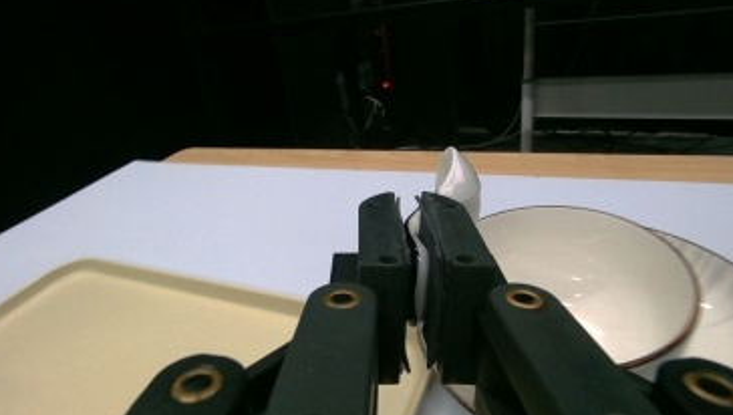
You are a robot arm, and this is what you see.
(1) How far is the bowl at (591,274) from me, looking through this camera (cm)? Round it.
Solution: 23
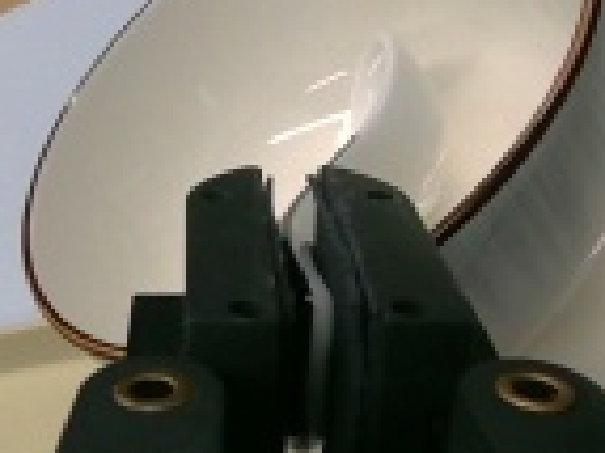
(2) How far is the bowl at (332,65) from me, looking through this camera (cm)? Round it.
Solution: 20
